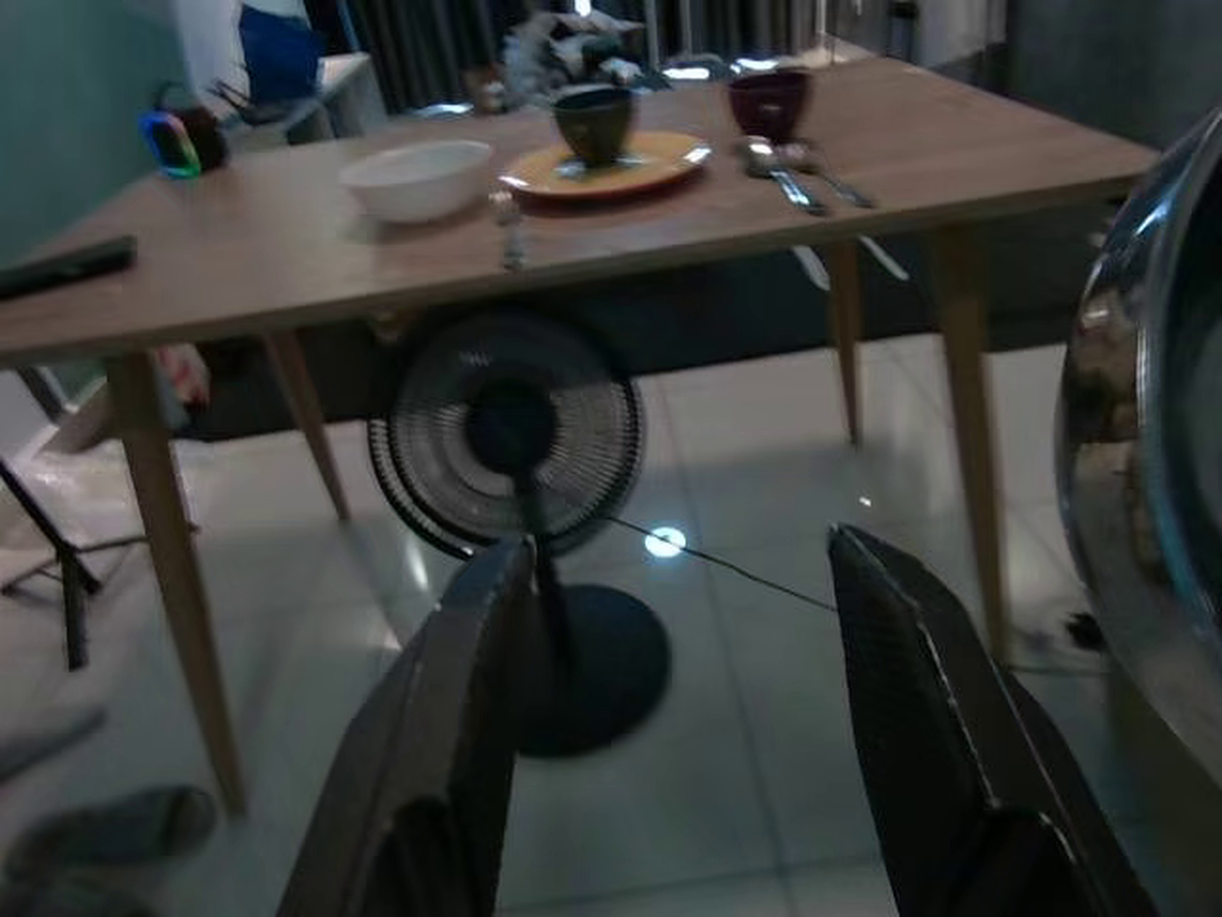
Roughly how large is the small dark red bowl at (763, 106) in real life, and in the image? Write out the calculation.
Actual size ~ 7.4 cm
Edges: (732, 106), (804, 106)
Size in pixels = 804 - 732 = 72 px
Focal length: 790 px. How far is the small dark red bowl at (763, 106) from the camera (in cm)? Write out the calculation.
Distance from the camera = focal length * actual size / size in pixels = 790 * 7.4 / 72 = 81.2 cm
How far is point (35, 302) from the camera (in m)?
0.76
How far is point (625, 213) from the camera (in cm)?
73.9
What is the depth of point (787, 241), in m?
0.67
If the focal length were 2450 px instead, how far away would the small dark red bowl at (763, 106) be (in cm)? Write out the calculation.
Distance from the camera = focal length * actual size / size in pixels = 2450 * 7.4 / 72 = 251.8 cm
